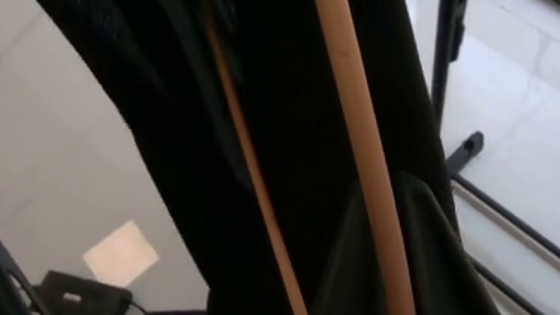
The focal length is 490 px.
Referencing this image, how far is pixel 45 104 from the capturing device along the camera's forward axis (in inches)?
56.71

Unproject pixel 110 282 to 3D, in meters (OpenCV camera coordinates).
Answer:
(-0.379, 0.285, 1.128)

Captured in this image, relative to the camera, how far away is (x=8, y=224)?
1.265 metres

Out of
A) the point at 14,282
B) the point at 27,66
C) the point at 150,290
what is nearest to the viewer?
the point at 14,282

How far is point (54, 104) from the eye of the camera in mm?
1433

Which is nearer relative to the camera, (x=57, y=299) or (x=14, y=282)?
(x=14, y=282)

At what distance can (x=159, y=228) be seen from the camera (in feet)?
3.824

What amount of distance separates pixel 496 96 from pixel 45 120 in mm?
1205

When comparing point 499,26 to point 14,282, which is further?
point 499,26

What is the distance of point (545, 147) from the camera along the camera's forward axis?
110.0 cm

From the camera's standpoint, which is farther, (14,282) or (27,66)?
(27,66)

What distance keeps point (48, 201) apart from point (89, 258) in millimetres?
208

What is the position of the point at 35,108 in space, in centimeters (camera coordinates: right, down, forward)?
(-66.5, -12.9, 143.9)

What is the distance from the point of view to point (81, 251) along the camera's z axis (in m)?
1.179

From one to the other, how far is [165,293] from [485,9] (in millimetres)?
1126

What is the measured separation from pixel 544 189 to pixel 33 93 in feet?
4.550

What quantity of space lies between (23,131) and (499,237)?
125.9 cm

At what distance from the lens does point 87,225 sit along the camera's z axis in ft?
3.974

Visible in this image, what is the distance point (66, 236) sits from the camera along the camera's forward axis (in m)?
1.209

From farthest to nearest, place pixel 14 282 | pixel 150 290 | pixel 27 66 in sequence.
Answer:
1. pixel 27 66
2. pixel 150 290
3. pixel 14 282

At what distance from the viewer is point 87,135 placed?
1348 millimetres

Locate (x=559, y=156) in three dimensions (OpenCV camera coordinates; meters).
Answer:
(0.671, -0.005, 1.082)

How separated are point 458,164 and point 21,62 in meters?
1.286
